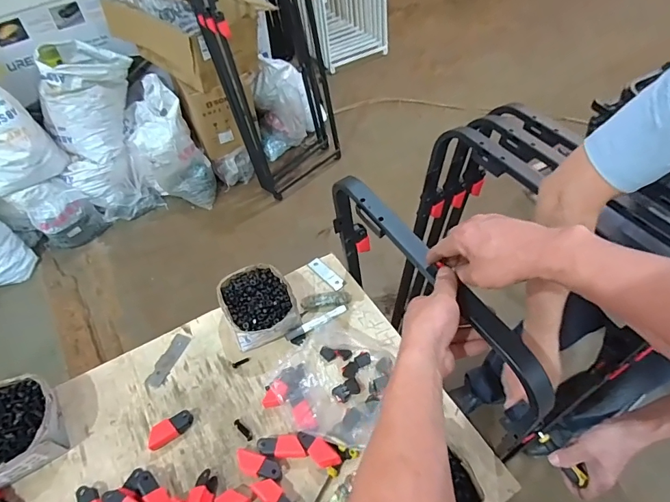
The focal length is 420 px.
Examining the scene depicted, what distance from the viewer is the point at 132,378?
2.694 ft

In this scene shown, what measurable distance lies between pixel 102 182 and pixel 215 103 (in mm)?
676

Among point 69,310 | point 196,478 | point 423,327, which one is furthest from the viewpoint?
point 69,310

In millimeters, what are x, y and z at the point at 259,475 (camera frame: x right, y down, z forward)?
(-128, 381, 689)

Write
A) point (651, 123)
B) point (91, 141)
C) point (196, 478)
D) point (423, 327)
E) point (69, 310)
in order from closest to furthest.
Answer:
1. point (423, 327)
2. point (651, 123)
3. point (196, 478)
4. point (69, 310)
5. point (91, 141)

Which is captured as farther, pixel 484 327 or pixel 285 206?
pixel 285 206

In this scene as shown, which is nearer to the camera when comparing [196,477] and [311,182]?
[196,477]

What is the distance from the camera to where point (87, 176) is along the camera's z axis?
2.017 meters

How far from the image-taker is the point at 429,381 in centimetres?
42.1

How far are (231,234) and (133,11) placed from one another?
41.55 inches

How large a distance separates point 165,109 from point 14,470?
69.65 inches

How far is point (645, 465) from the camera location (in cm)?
131.8

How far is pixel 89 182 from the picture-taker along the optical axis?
2.041 m

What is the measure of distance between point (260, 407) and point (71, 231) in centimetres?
162.0

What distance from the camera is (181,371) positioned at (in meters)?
0.834

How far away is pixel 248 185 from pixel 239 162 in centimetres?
13.2

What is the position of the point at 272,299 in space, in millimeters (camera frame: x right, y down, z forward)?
(-128, 100, 844)

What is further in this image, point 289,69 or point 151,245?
point 289,69

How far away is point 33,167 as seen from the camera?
181.8 centimetres

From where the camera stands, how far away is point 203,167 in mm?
2163

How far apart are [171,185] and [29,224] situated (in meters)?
0.653

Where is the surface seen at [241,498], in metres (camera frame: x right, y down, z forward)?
(-0.153, 0.407, 0.667)

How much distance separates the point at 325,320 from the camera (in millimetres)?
868
